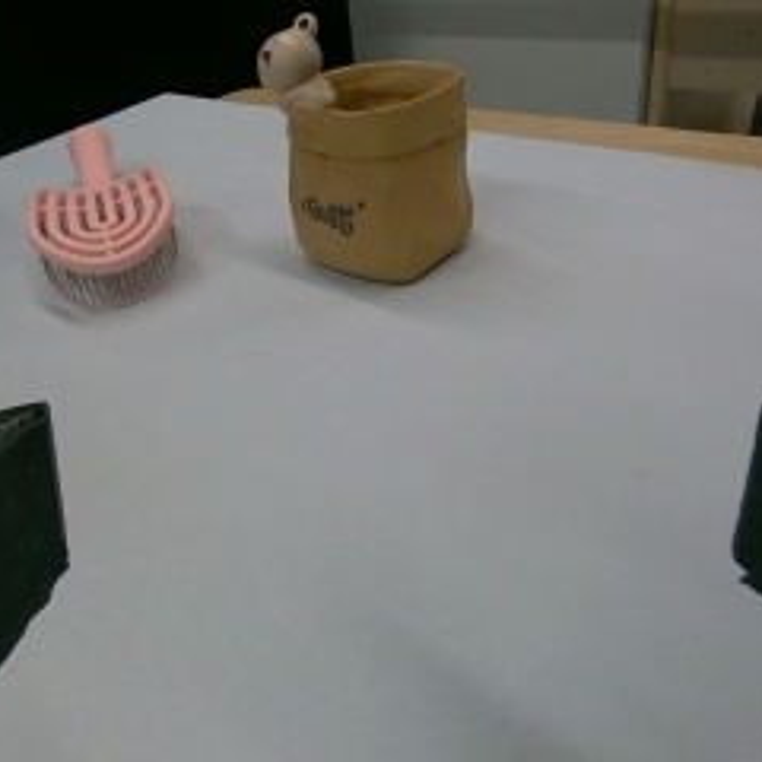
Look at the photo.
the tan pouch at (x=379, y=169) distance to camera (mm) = 274
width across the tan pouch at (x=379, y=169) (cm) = 7.6
